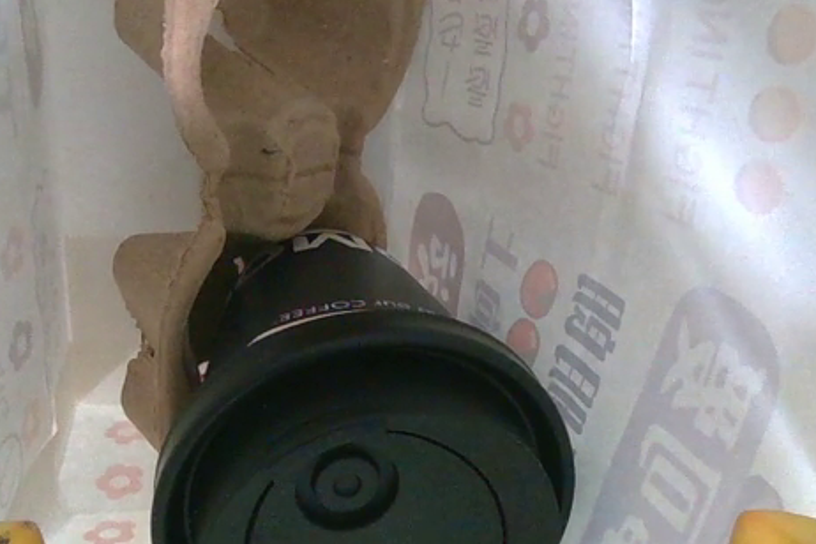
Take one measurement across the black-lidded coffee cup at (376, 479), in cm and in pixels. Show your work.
Physical span: about 7.6 cm
Endpoints: (170, 434), (566, 521)
Span in the image = sqrt((566 - 170)^2 + (521 - 434)^2) = 405 px
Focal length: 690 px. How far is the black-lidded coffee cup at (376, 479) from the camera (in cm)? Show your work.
Depth = focal length * physical span / span in the image = 690 * 7.6 / 405 = 12.9 cm
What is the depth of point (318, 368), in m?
0.122
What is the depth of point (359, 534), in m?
0.125
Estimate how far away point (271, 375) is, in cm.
11.9
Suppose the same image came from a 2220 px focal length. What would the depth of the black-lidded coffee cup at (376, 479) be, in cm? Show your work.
Depth = focal length * physical span / span in the image = 2220 * 7.6 / 405 = 41.7 cm
